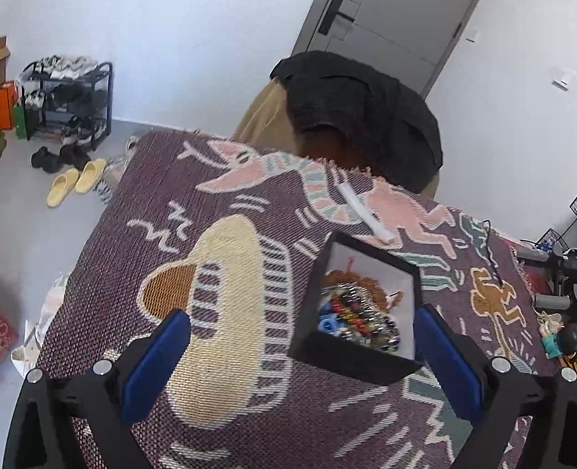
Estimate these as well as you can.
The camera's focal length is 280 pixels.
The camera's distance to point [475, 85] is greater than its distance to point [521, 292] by 65.4 cm.
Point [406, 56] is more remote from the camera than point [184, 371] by 112.2 cm.
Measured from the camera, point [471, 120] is 112.4 cm away.
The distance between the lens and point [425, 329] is 9.8 cm.
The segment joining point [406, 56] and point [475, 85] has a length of 45.3 cm.
